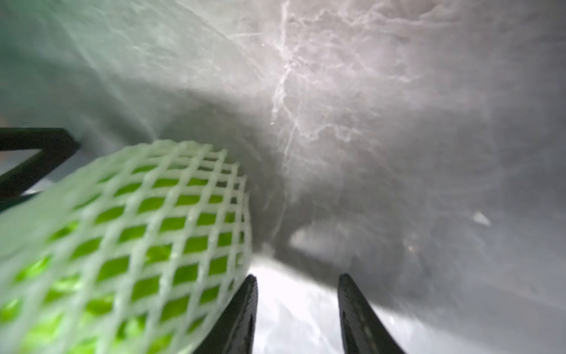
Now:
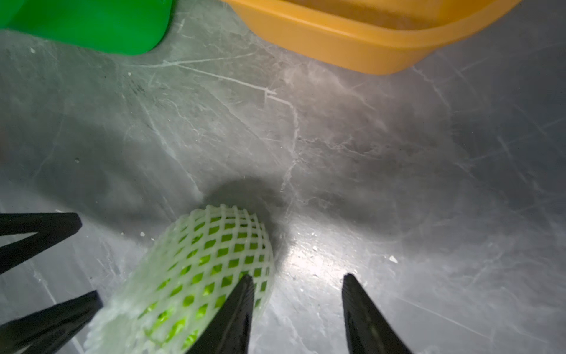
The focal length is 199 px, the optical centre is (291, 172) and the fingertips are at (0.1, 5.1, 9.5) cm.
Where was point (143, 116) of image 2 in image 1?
[68, 43]
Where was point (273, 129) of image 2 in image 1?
[245, 14]
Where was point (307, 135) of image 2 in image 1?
[305, 10]
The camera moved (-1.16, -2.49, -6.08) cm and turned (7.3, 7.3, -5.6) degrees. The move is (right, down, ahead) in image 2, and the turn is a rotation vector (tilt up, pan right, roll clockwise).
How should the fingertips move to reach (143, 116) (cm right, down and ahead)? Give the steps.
Same point in image 1: (68, 43)
Lens distortion: small
Corrected for the turn = (68, 43) rotated by (-7.3, -7.3, 5.6) degrees = (40, 36)
Parallax in x = 40 - 143 = -103 px
Pixels from centre = 40 - 291 = -251 px
Depth = (focal length × move right - pixels from centre × move ahead) / parallax = (199 × (-1.16) - (-251) × (-6.08)) / (-103) = (-230.84 - 1526.08) / (-103) = -1756.92 / (-103) = 17.1 cm
Right of the camera ≈ -12.9 cm
Down from the camera ≈ -4.5 cm
Offset = (right, down, depth) - fingertips = (-12.9, -4.5, 17.1) - (0.1, 5.1, 9.5) = (-13.0, -9.6, 7.6) cm
Between the fingers? no
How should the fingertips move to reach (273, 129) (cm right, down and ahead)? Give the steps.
Same point in image 1: (245, 14)
Lens distortion: small
Corrected for the turn = (245, 14) rotated by (-7.3, -7.3, 5.6) degrees = (237, 43)
Parallax in y = 43 - 129 = -86 px
Pixels from centre = 43 - 172 = -129 px
Depth = (focal length × move down - pixels from centre × move ahead) / parallax = (199 × (-2.49) - (-129) × (-6.08)) / (-86) = (-495.51 - 784.32) / (-86) = -1279.83 / (-86) = 14.9 cm
Right of the camera ≈ -1.4 cm
Down from the camera ≈ -3.0 cm
Offset = (right, down, depth) - fingertips = (-1.4, -3.0, 14.9) - (0.1, 5.1, 9.5) = (-1.5, -8.1, 5.4) cm
Between the fingers? no
